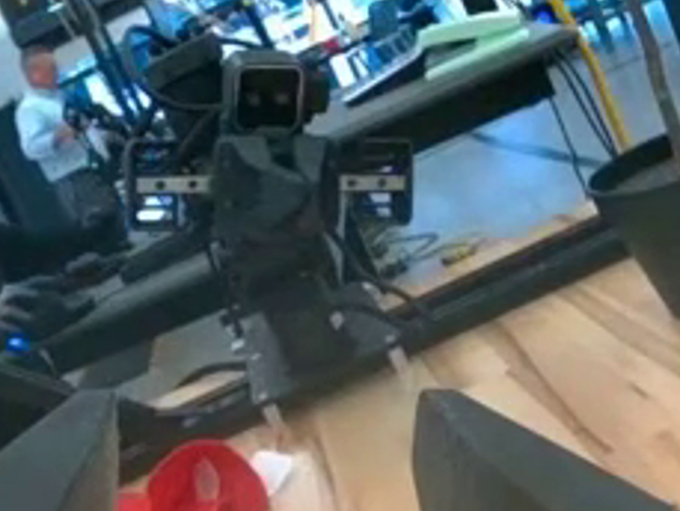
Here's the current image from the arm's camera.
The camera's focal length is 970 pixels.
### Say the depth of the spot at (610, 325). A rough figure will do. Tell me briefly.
Roughly 27 inches.

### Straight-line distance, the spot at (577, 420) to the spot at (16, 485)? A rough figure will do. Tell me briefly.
I get 21 inches.

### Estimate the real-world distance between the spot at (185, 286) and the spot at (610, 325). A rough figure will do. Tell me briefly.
I get 23 inches.

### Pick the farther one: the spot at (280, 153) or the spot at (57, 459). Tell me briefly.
The spot at (280, 153), it's more distant.

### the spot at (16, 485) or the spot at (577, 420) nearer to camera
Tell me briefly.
Should be the spot at (16, 485).

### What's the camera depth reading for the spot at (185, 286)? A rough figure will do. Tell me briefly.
45 inches from the camera.

